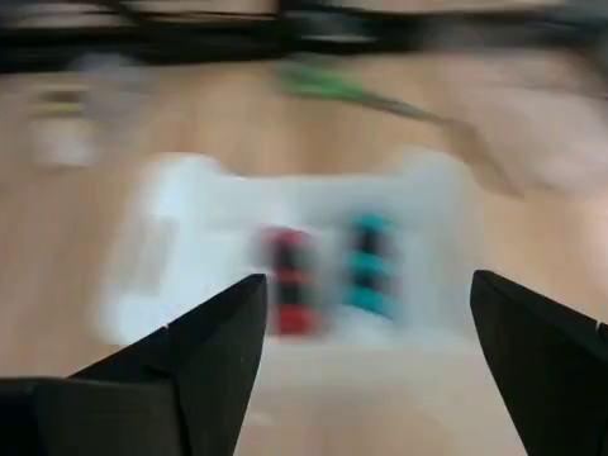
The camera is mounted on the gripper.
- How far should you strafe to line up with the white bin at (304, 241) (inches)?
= left by 1.5
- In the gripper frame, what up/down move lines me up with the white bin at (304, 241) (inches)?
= down by 2.5
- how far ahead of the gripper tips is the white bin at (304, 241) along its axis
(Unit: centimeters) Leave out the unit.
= 19.6
